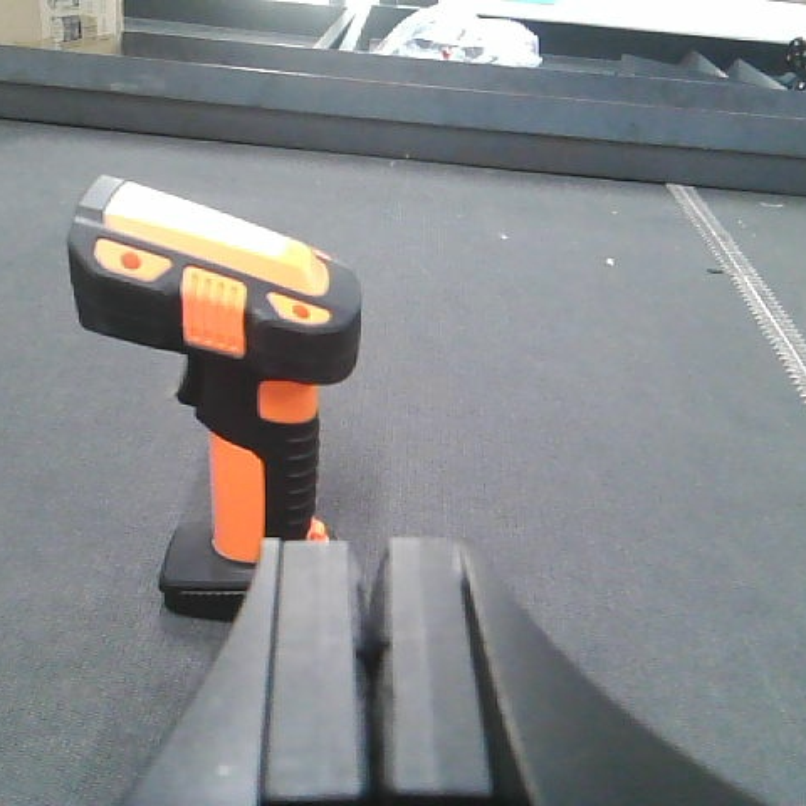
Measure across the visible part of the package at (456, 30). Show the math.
Actual size ≈ 26.7 cm
Edges: (397, 25), (536, 37)
Size in pixels = √((536 - 397)² + (37 - 25)²) = 140 px
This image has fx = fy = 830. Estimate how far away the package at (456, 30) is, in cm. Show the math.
Depth = focal length · actual size / size in pixels = 830 · 26.7 / 140 = 158.3 cm
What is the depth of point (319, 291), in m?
0.293
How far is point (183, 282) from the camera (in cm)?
27.7
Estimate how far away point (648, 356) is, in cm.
58.4
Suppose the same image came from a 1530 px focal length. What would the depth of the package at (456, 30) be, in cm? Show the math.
Depth = focal length · actual size / size in pixels = 1530 · 26.7 / 140 = 291.8 cm
